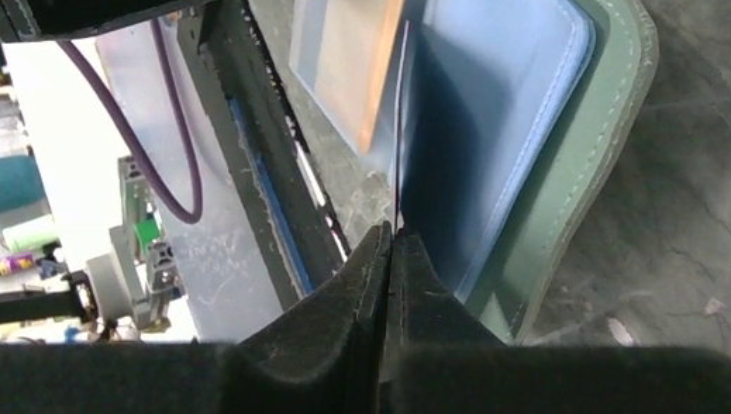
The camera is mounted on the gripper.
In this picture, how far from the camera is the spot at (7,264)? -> 259.5 cm
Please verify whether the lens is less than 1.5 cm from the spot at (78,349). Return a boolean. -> False
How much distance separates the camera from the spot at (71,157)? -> 244.6 cm
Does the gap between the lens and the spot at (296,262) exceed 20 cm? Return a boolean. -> True
